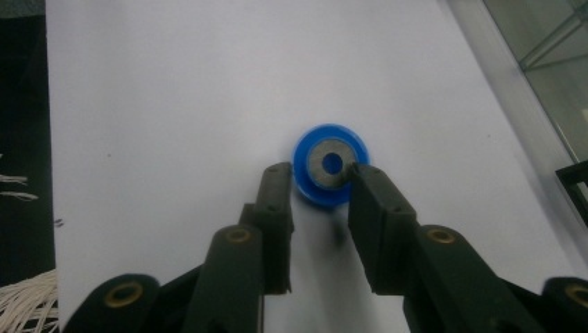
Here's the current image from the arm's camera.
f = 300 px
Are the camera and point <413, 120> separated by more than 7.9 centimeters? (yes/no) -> Yes
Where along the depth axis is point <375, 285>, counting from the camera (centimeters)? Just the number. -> 7.3
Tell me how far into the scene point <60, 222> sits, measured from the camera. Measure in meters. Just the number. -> 0.110
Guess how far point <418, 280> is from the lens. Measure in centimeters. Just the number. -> 6.4
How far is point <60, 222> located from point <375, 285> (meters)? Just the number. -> 0.112
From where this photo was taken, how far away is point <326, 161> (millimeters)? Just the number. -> 98
